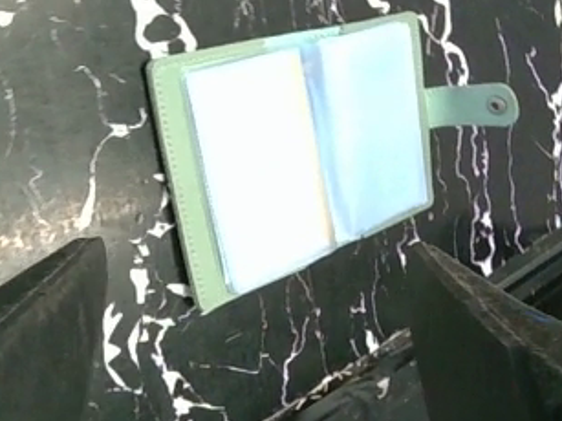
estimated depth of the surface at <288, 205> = 319 mm
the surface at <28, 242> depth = 251 mm
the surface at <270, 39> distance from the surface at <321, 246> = 97 mm
